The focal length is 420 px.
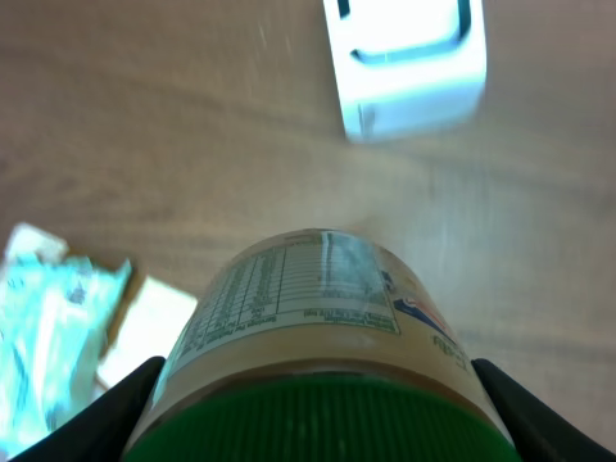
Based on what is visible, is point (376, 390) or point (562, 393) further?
point (562, 393)

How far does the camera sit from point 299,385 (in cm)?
6.0

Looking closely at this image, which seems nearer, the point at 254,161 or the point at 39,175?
the point at 254,161

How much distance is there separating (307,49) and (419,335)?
28.6cm

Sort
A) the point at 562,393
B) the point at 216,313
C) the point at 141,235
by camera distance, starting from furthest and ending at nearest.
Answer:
the point at 141,235
the point at 562,393
the point at 216,313

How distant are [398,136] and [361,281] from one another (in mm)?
231

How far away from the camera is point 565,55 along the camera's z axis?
0.28m

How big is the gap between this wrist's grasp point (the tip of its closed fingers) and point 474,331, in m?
0.21

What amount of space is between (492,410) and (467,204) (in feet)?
0.77

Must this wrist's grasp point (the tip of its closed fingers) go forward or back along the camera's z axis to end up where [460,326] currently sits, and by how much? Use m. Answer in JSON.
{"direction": "forward", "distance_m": 0.182}

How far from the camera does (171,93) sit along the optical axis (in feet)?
1.07

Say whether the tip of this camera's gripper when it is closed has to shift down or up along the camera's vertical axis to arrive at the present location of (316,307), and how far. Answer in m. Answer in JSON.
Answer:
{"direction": "up", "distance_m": 0.020}

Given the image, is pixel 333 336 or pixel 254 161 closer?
pixel 333 336

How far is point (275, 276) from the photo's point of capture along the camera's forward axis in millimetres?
89

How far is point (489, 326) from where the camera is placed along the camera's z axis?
10.76 inches

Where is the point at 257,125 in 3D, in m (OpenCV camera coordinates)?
(-0.037, -0.079, 0.312)

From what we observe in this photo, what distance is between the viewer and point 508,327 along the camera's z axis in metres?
0.27

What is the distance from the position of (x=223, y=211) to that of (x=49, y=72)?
7.42 inches

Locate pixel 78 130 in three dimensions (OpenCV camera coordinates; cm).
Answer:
(-17.9, -7.9, 33.3)

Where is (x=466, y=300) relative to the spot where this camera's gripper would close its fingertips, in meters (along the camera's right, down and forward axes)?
(0.103, 0.013, 0.183)

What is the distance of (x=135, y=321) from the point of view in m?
0.30

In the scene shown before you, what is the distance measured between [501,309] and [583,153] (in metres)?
0.12

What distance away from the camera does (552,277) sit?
27.1cm

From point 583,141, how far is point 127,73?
1.126ft

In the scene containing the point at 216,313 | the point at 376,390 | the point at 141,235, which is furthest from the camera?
the point at 141,235

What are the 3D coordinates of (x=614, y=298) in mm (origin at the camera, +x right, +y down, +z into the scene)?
(203, 45, 264)

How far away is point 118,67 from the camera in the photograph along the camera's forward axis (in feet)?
1.10
